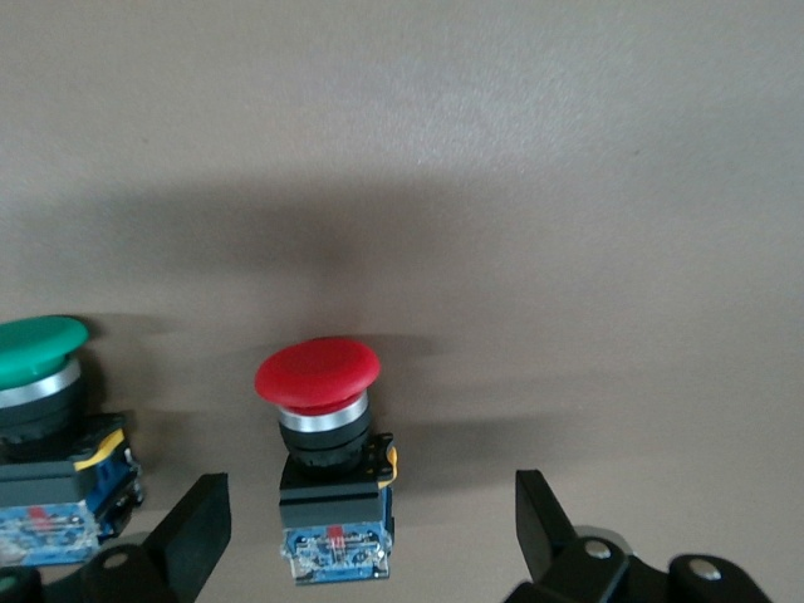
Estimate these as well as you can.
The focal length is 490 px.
Side to side, the width of the red cap is about 4 cm.
From the red cap located at 314,377 to the green-capped button located at 34,344 it is 9 cm.
